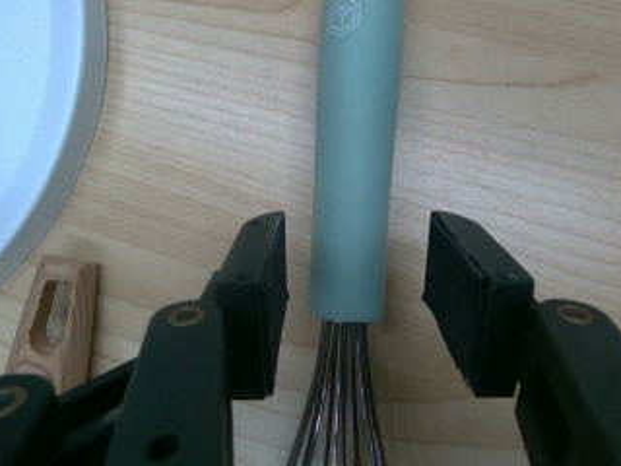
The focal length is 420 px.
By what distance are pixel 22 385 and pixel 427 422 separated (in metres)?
0.113

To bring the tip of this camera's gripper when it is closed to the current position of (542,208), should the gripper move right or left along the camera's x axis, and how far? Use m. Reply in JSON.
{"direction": "right", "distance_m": 0.059}

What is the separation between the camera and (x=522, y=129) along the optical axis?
131 millimetres

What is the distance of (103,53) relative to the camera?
145mm

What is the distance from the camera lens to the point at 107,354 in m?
0.145

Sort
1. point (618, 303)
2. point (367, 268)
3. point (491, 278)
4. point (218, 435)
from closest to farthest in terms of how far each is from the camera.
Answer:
point (218, 435)
point (491, 278)
point (367, 268)
point (618, 303)

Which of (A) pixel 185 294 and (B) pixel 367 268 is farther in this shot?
(A) pixel 185 294

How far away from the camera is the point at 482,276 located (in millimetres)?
73

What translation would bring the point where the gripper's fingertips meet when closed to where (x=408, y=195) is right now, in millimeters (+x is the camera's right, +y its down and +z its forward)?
(17, -19, 23)

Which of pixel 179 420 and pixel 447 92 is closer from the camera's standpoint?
pixel 179 420

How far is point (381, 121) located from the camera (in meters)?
0.096

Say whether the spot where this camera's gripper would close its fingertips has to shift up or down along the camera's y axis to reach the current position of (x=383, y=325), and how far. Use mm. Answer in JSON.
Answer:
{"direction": "down", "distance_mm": 23}

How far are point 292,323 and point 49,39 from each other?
0.120 m

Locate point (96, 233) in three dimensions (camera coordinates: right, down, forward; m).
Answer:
(-0.072, 0.000, 0.146)

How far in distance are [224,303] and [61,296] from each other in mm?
101

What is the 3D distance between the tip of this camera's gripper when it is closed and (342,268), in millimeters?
18

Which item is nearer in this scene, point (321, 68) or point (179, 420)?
point (179, 420)

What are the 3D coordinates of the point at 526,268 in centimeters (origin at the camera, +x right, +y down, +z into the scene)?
(6.9, 1.1, 13.0)

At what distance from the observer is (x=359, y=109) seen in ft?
0.310

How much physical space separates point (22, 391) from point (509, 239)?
0.126m

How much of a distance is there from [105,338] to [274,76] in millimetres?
104

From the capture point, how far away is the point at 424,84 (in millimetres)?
135

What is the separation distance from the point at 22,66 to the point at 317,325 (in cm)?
12.6

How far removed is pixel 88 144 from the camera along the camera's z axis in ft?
0.481

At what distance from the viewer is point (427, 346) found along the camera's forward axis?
0.436ft

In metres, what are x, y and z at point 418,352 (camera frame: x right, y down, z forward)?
(0.035, 0.038, 0.133)

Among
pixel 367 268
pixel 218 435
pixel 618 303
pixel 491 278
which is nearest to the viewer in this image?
pixel 218 435
